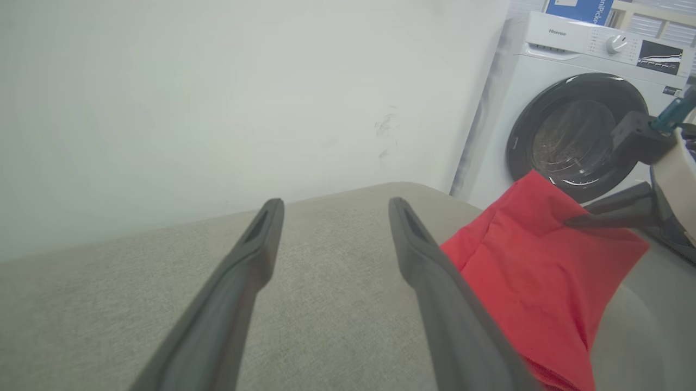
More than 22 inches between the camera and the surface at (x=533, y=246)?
no

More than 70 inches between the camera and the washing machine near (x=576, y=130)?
no

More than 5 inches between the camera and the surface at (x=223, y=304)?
no

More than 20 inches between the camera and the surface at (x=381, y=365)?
no

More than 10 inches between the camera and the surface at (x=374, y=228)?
yes

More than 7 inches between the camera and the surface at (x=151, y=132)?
yes

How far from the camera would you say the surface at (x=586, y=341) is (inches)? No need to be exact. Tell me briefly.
Roughly 10 inches from the viewpoint.

